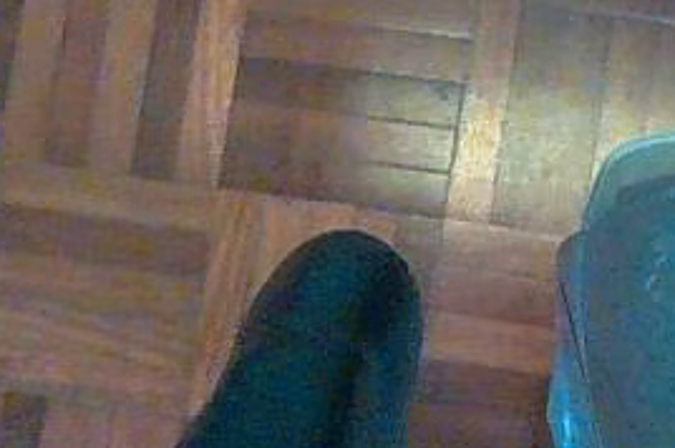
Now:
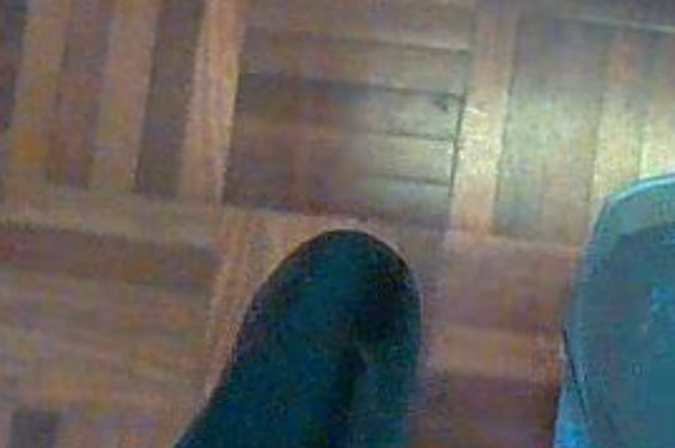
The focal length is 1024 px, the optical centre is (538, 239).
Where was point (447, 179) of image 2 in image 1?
[446, 168]
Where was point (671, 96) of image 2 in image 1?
[673, 89]
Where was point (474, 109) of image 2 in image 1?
[475, 98]
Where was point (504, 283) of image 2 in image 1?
[502, 273]
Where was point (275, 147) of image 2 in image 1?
[273, 132]
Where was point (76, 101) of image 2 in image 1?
[74, 82]
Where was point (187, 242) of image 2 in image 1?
[183, 226]
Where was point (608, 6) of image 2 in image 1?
out of view
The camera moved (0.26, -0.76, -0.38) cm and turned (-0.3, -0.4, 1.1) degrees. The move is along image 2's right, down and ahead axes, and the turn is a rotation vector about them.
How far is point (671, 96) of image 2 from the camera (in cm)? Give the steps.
Match in image 1: (673, 89)
Lens distortion: small
With the camera's turn undone = (673, 89) rotated by (0.3, 0.4, -1.1) degrees = (677, 81)
Disparity in y = 81 - 96 = -15 px
Pixels from centre = 81 - 239 = -158 px
Depth = (focal length · move down - pixels from centre · move ahead) / disparity = (1024 · (-0.76) - (-158) · (-0.38)) / (-15) = (-778.24 - 60.04) / (-15) = -838.28 / (-15) = 55.9 cm
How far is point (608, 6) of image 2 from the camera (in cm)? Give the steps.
Match in image 1: out of view, so can't triangulate
Depth ≈ 56.8 cm
